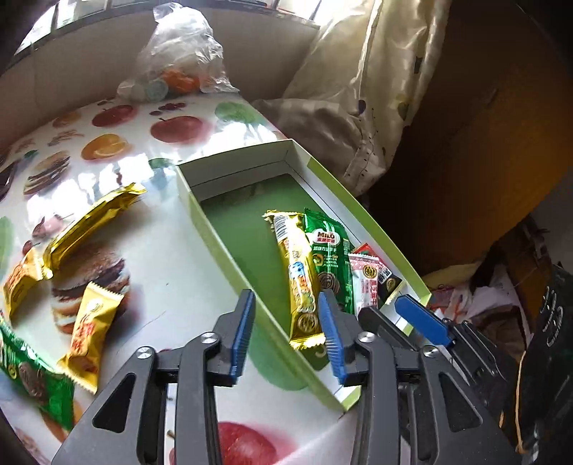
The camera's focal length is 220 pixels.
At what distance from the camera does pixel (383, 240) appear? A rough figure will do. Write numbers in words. Eight inches
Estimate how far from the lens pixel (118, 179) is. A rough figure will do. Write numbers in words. Seven inches
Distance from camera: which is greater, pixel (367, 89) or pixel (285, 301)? Pixel (367, 89)
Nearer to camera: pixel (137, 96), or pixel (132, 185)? Pixel (132, 185)
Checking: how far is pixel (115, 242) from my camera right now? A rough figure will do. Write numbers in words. Six inches
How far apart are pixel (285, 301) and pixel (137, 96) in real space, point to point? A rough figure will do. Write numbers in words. Seventeen inches
